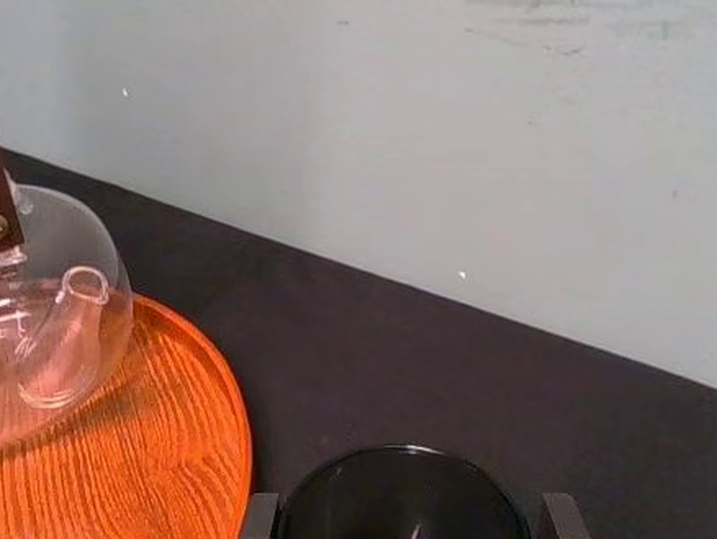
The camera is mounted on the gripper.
<question>How much is the distance from the spot at [243, 176] to the spot at [714, 258], in cm? Tell me briefly.</question>
<answer>Somewhere around 30.2 cm.</answer>
<question>How much is the distance from the spot at [254, 192] to the spot at [598, 69], in cm? Tell me briefly.</question>
<answer>Somewhere around 24.8 cm.</answer>
<question>How much is the distance from the spot at [527, 433] to the spot at [334, 303], in cm? Tell me briefly.</question>
<answer>Somewhere around 14.1 cm.</answer>
<question>the camera and the spot at [254, 192] more than 20 cm apart? (Y/N)</question>
<answer>Y</answer>
<question>camera distance: the spot at [243, 176] less than the spot at [544, 367]? (Y/N)</question>
<answer>N</answer>
